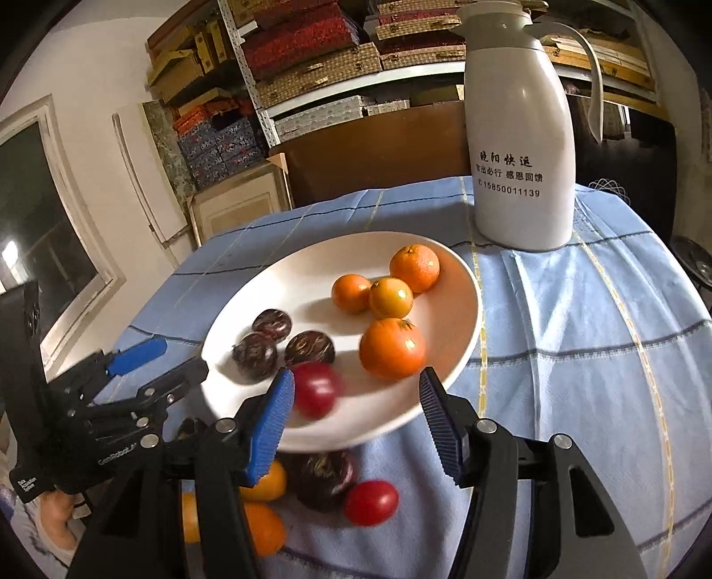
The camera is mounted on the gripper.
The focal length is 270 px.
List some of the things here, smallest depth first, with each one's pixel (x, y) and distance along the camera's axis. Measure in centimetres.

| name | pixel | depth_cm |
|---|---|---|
| red tomato | [370, 503] | 11.8 |
| orange fruit | [272, 486] | 13.4 |
| red tomato | [318, 386] | 16.6 |
| orange fruit | [391, 348] | 17.0 |
| white plate | [448, 316] | 21.6 |
| orange fruit | [389, 297] | 21.8 |
| orange fruit | [417, 265] | 23.5 |
| orange fruit | [350, 292] | 24.3 |
| woven box | [339, 111] | 92.9 |
| blue patterned box | [201, 137] | 110.4 |

